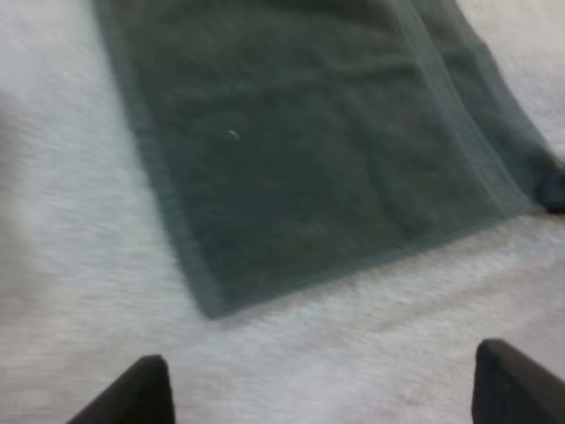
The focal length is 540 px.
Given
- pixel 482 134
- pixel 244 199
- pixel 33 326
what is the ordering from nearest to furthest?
pixel 33 326 → pixel 244 199 → pixel 482 134

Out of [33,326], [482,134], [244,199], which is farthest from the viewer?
[482,134]

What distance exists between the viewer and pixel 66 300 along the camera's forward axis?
262 mm

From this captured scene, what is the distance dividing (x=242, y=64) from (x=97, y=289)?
166 millimetres

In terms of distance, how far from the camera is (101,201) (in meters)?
0.285

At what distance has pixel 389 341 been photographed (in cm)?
30.5

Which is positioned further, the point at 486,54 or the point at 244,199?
the point at 486,54

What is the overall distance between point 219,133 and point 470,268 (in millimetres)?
176

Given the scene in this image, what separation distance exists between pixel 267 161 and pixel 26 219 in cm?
13.3

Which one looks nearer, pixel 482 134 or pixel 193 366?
pixel 193 366

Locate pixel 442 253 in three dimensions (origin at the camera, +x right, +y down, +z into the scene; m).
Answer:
(0.092, 0.020, 0.336)

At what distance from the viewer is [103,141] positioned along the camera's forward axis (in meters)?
0.298

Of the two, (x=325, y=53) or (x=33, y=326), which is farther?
(x=325, y=53)

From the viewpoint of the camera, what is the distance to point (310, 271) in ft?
1.000

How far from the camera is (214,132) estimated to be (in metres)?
0.320

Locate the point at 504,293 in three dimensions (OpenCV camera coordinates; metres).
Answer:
(0.131, 0.045, 0.339)

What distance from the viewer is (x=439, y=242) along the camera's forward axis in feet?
1.109

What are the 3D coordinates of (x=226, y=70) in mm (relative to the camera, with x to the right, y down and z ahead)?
(-43, -95, 339)

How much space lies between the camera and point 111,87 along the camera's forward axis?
12.27 inches

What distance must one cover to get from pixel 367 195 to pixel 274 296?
3.55 inches

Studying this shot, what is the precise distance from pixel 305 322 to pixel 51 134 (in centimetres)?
17.0

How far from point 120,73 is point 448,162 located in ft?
0.709

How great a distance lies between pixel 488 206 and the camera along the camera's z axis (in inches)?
14.17
